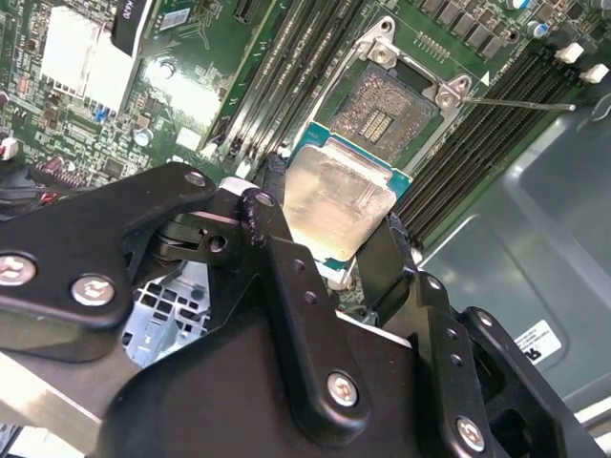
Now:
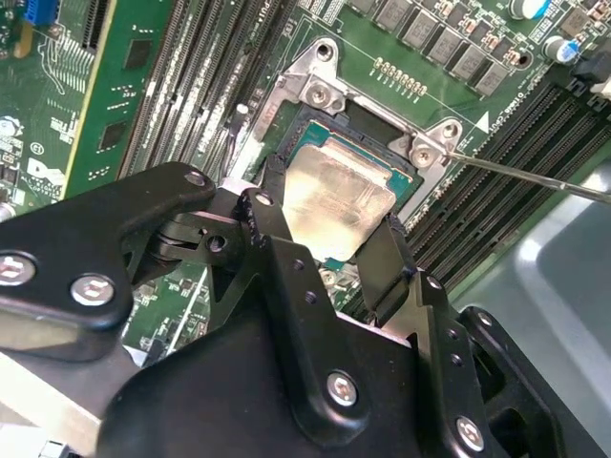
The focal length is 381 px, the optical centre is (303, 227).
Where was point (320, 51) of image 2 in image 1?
[383, 26]
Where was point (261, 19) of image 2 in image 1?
[347, 3]
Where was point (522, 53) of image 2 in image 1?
[512, 32]
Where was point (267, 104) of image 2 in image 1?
[344, 61]
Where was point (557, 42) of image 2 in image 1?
[534, 24]
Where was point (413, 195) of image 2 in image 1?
[435, 130]
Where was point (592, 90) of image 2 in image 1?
[555, 55]
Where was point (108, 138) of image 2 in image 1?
[246, 77]
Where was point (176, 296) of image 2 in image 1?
hidden
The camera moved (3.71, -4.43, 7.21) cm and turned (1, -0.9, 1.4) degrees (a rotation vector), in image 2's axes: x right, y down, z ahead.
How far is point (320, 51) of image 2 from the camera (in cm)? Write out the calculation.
Same point in image 1: (383, 26)
Lens distortion: small
Without the rotation = (383, 26) rotated by (-1, 0.9, -1.4) degrees = (384, 32)
Disparity in x = 384 - 320 = 64 px
Pixels from centre = 384 - 303 = 81 px
Depth = (focal length · move right - pixels from centre · move ahead) / disparity = (381 · 3.71 - 81 · 7.21) / 64 = (1413.51 - 584.01) / 64 = 829.5 / 64 = 13.0 cm
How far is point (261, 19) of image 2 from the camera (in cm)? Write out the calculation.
Same point in image 1: (347, 3)
Lens distortion: small
Without the rotation = (347, 3) rotated by (-1, 0.9, -1.4) degrees = (347, 10)
Disparity in x = 347 - 261 = 86 px
Pixels from centre = 347 - 303 = 44 px
Depth = (focal length · move right - pixels from centre · move ahead) / disparity = (381 · 3.71 - 44 · 7.21) / 86 = (1413.51 - 317.24) / 86 = 1096.27 / 86 = 12.7 cm
